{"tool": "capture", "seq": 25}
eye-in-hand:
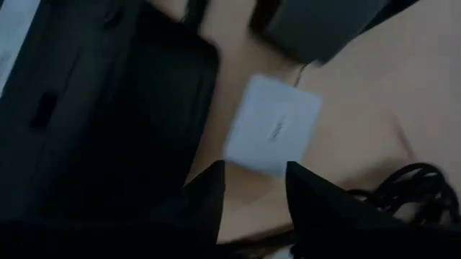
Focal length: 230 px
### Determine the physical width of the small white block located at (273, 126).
My estimate is 47 mm.

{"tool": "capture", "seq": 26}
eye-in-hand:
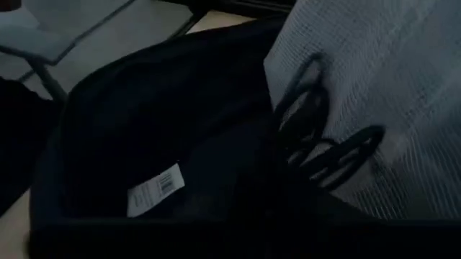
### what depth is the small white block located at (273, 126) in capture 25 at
Roughly 140 mm from the viewpoint.

